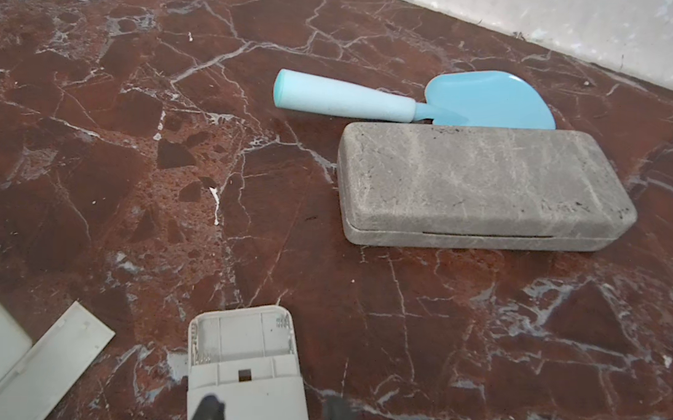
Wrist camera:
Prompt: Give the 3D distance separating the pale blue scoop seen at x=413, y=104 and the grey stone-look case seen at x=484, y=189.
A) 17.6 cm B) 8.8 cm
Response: B

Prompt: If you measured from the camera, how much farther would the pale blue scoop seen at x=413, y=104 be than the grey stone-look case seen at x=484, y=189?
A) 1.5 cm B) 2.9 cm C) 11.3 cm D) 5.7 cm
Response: D

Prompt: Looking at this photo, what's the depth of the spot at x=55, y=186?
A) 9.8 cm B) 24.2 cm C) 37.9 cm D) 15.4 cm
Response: B

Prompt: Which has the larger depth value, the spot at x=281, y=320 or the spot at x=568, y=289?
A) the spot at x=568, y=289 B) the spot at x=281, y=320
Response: A

